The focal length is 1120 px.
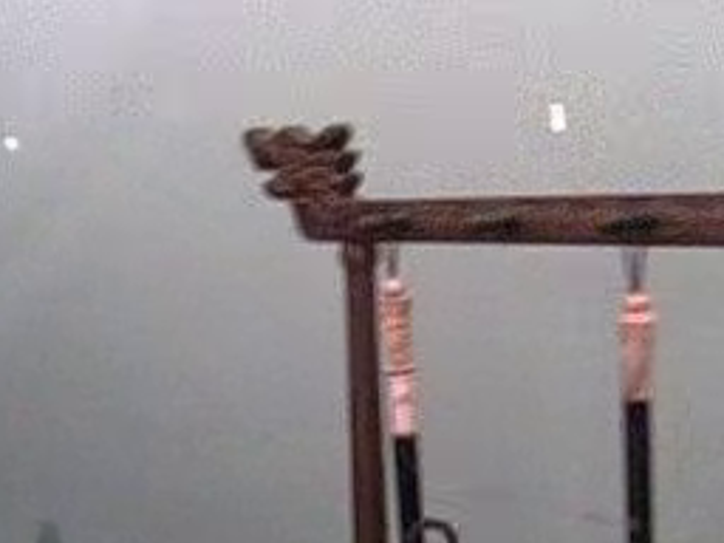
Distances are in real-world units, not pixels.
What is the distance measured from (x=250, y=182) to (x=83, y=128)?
149 millimetres

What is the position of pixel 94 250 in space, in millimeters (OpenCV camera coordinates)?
(-175, -13, 731)

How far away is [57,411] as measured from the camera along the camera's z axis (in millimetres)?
800

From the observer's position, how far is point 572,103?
48.7cm

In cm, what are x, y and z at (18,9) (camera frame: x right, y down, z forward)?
(-22.2, -16.8, 73.1)

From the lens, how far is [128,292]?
0.717 m

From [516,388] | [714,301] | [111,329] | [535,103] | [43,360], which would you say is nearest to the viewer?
[714,301]

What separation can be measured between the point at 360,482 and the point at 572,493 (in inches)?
6.97

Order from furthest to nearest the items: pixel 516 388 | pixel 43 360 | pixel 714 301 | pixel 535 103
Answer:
pixel 43 360 → pixel 516 388 → pixel 535 103 → pixel 714 301

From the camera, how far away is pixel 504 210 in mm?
326

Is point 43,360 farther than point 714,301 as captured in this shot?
Yes

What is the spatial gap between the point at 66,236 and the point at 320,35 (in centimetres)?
26.9

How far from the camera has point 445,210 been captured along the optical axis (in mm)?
342

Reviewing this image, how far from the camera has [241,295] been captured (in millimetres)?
651

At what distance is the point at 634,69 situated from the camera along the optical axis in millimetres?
466

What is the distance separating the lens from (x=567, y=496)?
1.725 feet

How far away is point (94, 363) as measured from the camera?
0.757 meters

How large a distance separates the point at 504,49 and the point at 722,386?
173 mm

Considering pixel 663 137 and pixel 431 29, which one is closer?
pixel 663 137

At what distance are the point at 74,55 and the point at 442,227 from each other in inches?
17.04

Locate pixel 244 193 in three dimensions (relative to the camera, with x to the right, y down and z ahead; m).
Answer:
(-0.066, -0.043, 0.632)

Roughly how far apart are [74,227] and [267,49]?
21.8cm
